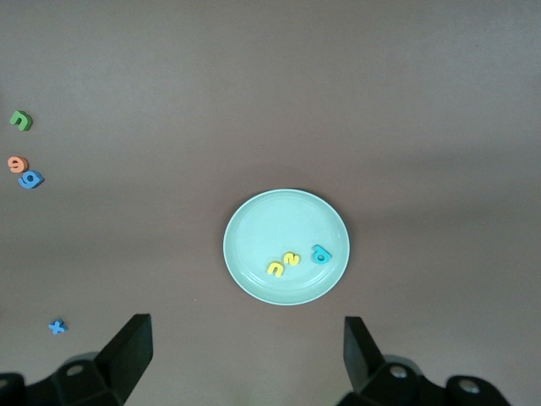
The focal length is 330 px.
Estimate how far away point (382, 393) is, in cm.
9.5
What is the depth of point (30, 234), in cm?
55.8
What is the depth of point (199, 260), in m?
0.554
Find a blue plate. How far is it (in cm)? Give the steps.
Location: (281, 222)
Endpoints: (223, 247), (349, 247)
Size in pixels = 349 - 223 = 126 px
Real size ~ 19.8 cm
Distance from the camera = focal length * real size / size in pixels = 330 * 19.8 / 126 = 51.9 cm
